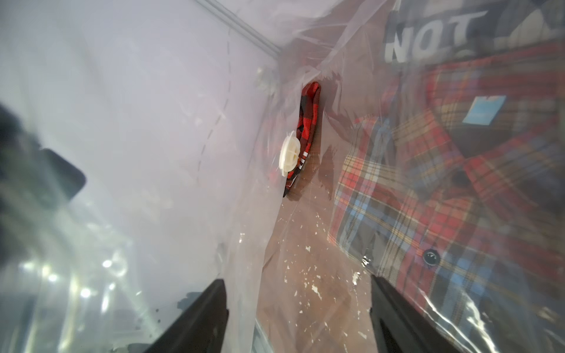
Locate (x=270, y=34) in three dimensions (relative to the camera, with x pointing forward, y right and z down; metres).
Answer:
(0.634, -0.044, -0.421)

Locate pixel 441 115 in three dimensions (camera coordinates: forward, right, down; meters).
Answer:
(0.229, 0.182, -0.065)

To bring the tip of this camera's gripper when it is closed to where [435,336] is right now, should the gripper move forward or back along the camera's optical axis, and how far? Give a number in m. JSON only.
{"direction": "back", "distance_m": 0.038}

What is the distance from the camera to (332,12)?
1.589 ft

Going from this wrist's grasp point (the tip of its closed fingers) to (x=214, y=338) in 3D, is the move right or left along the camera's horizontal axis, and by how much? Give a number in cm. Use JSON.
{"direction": "left", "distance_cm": 3.0}

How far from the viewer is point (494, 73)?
0.637 ft

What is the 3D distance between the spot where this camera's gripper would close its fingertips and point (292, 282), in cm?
30.9

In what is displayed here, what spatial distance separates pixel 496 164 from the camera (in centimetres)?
18.4

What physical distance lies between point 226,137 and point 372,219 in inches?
23.35

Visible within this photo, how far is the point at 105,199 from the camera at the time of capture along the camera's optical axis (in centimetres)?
56.1

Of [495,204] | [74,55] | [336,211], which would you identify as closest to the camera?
[495,204]

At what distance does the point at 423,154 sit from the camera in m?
0.242

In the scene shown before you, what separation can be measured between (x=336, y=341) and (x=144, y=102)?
2.358 feet

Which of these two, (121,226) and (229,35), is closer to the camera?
(121,226)

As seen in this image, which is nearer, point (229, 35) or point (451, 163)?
point (451, 163)

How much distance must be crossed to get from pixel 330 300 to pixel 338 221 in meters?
0.109

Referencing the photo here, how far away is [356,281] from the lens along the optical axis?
0.270 meters

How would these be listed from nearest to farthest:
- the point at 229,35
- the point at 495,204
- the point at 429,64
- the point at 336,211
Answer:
1. the point at 495,204
2. the point at 429,64
3. the point at 336,211
4. the point at 229,35

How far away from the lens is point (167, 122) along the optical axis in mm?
629

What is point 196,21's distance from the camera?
658 millimetres

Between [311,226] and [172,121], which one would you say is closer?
[311,226]

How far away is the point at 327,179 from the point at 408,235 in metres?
0.167

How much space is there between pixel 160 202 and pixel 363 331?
0.641 metres

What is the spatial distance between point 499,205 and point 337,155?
0.227 meters

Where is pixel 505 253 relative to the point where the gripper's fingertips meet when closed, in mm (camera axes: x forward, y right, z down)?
(76, 191, 12)

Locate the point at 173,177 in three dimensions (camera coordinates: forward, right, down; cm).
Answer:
(65.3, -36.5, 0.7)

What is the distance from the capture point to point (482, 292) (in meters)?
0.175
